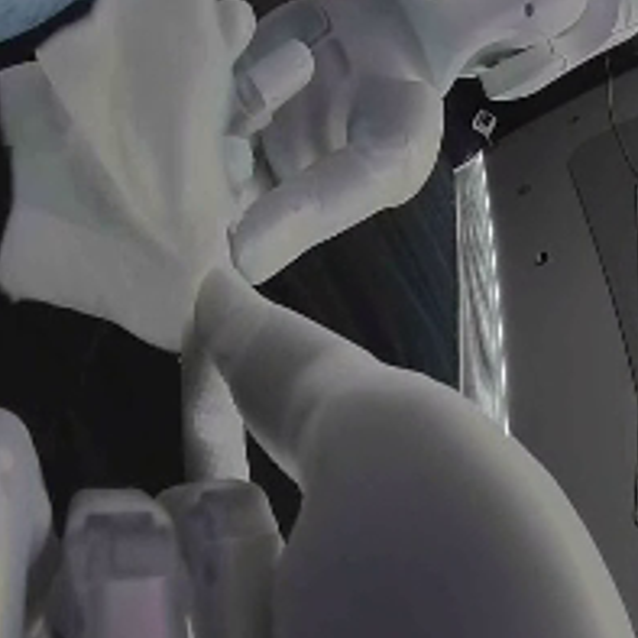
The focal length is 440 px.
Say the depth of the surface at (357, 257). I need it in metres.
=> ~1.32 m
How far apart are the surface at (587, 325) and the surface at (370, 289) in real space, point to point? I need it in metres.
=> ~0.94 m
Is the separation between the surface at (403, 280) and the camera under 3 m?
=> yes
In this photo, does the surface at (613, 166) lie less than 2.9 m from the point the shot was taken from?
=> yes
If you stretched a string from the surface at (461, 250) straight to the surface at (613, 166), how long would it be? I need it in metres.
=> ~0.89 m
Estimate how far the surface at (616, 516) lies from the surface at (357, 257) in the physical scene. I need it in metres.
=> ~1.03 m
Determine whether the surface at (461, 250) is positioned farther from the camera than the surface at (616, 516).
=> yes
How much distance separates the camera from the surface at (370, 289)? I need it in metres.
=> ~1.34 m
